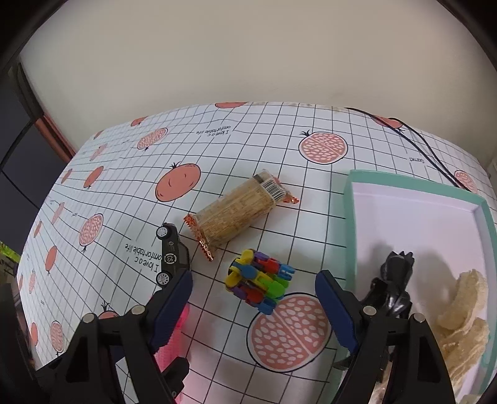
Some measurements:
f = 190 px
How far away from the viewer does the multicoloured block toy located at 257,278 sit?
approx. 12.0cm
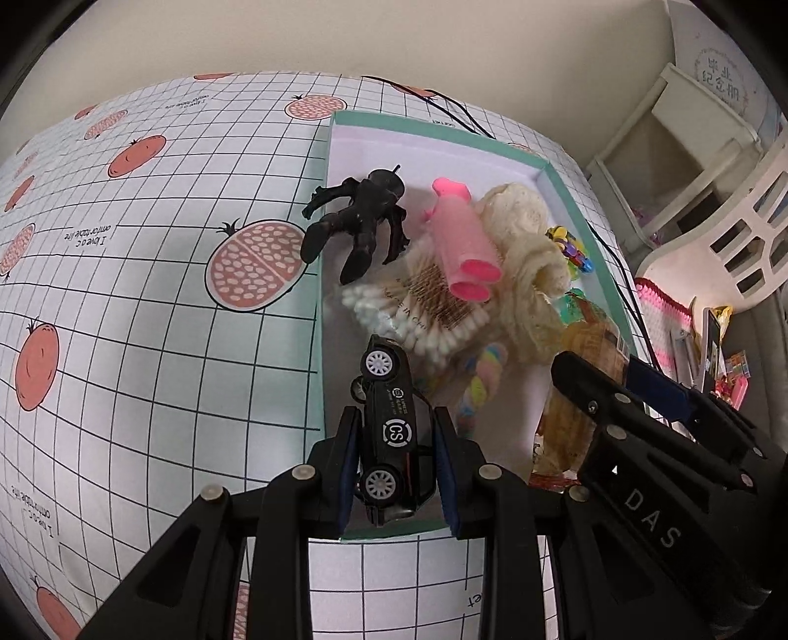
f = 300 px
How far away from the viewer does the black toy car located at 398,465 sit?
approx. 9.2cm
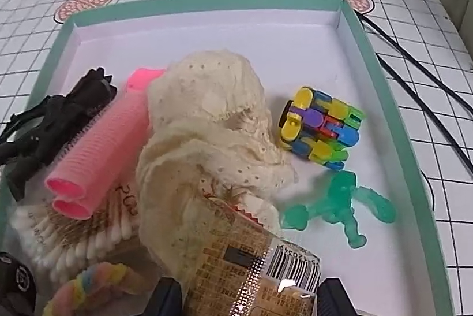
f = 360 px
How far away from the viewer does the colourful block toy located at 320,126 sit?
approx. 17.8cm
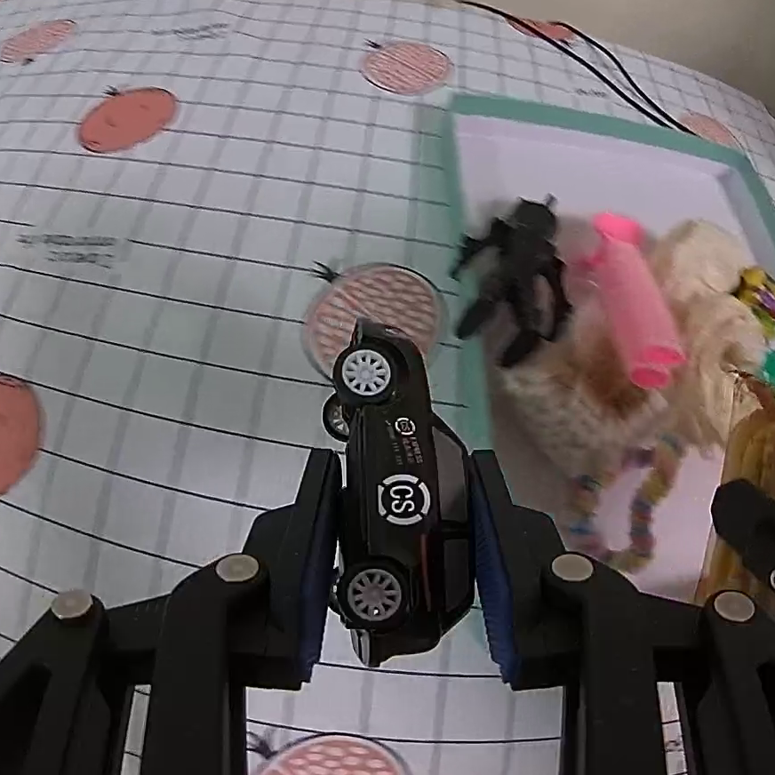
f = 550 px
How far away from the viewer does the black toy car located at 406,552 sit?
approx. 9.1cm
